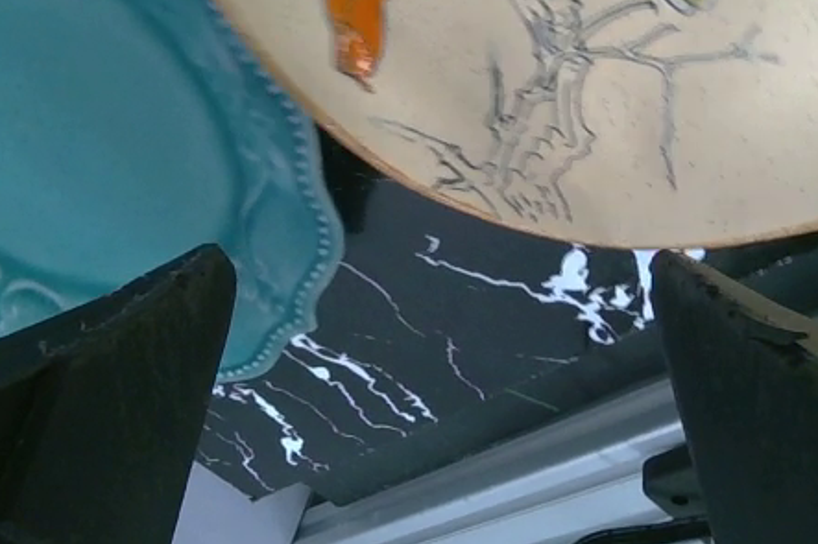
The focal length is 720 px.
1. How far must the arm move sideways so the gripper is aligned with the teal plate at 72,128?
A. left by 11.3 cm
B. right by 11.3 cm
A.
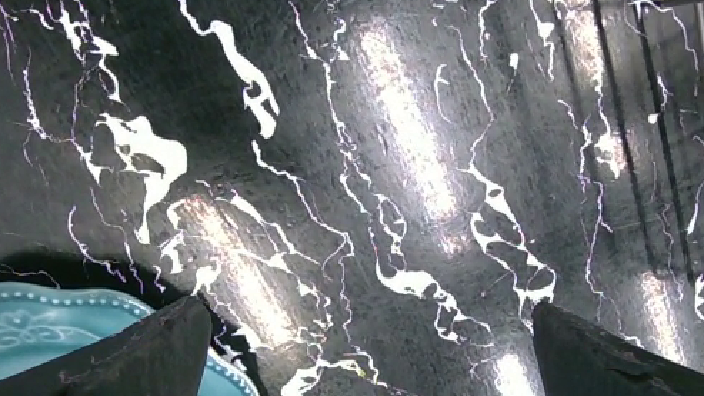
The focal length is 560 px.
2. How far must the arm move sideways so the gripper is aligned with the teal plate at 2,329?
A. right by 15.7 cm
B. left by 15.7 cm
B.
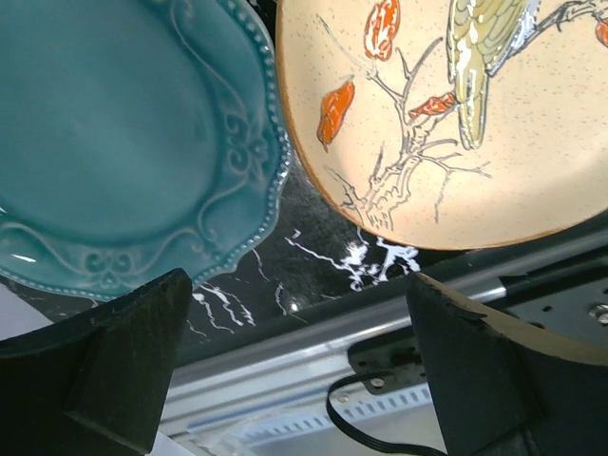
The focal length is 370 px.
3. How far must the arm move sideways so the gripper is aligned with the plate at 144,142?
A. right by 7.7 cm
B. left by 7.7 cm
B.
